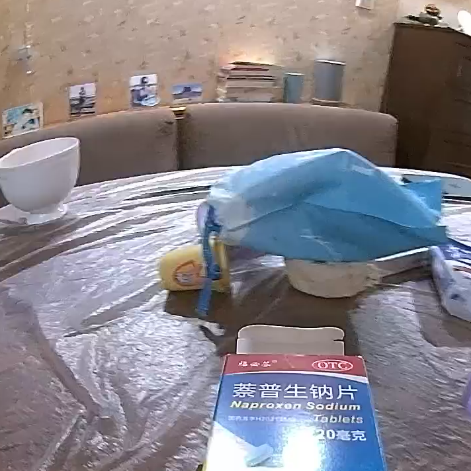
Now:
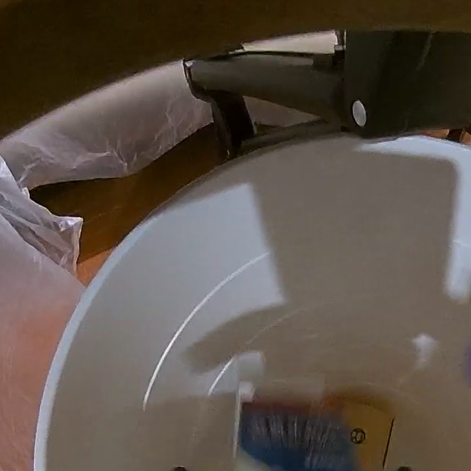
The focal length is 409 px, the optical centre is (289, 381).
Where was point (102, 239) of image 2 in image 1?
hidden
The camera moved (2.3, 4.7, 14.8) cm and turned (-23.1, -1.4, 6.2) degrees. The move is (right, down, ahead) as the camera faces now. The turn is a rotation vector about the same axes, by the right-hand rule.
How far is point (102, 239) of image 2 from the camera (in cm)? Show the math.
In image 1: hidden, so can't triangulate
Depth ≈ 57.5 cm
